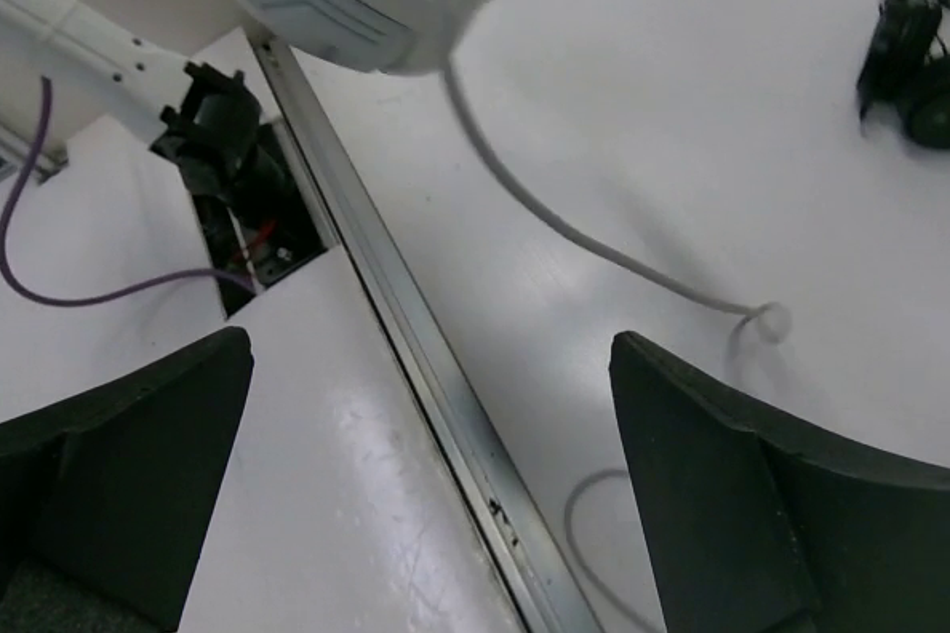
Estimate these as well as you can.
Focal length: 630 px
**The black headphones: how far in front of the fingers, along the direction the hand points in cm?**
28.7

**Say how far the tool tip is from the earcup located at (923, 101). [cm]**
42.1

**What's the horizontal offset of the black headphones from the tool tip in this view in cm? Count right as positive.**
31.0

